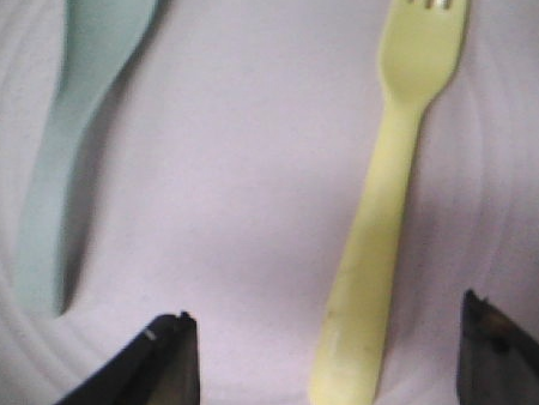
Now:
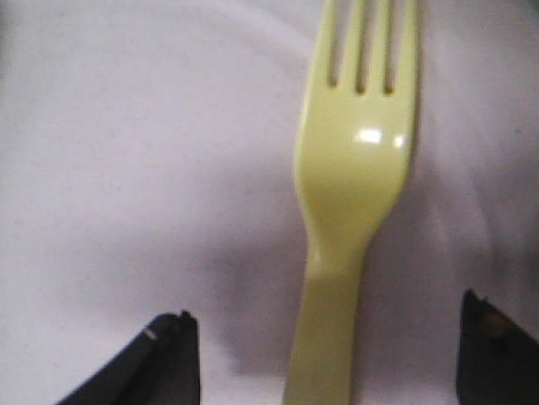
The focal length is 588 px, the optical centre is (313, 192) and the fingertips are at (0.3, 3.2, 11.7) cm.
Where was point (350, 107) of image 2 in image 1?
[420, 17]
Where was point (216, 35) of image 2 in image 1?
out of view
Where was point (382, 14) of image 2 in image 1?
out of view
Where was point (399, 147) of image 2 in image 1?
[451, 45]
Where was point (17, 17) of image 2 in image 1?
out of view
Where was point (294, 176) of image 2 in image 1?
[377, 63]
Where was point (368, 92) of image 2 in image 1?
[433, 8]
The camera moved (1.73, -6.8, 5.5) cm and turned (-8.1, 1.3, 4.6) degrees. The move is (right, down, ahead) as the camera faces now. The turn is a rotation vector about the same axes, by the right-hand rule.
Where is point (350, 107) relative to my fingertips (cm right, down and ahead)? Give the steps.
In image 1: (420, 17)
Lens distortion: small
With the camera's turn undone = (420, 17) rotated by (8.1, -1.3, -4.6) degrees = (393, -85)
Parallax in y = -85 - 107 = -192 px
Pixels from centre = -85 - 192 = -277 px
Depth = (focal length * move down - pixels from centre * move ahead) / parallax = (588 * (-6.8) - (-277) * 5.5) / (-192) = (-3998.4 - (-1523.5)) / (-192) = -2474.9 / (-192) = 12.9 cm
Right of the camera = (x - centre x) * depth / focal length = (350 - 313) * 12.9 / 588 = 0.8 cm
Down from the camera = (y - centre y) * depth / focal length = (107 - 192) * 12.9 / 588 = -1.9 cm
Offset = (right, down, depth) - fingertips = (0.8, -1.9, 12.9) - (0.3, 3.2, 11.7) = (0.5, -5.1, 1.2) cm
Between the fingers? no
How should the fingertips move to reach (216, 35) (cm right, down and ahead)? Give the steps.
In image 1: out of view, so can't triangulate
Estimated depth ~ 13.6 cm
Right of the camera = (x - centre x) * depth / focal length = (216 - 313) * 13.6 / 588 = -2.2 cm
Down from the camera = (y - centre y) * depth / focal length = (35 - 192) * 13.6 / 588 = -3.6 cm
Offset = (right, down, depth) - fingertips = (-2.2, -3.6, 13.6) - (0.3, 3.2, 11.7) = (-2.5, -6.8, 1.9) cm
Between the fingers? no
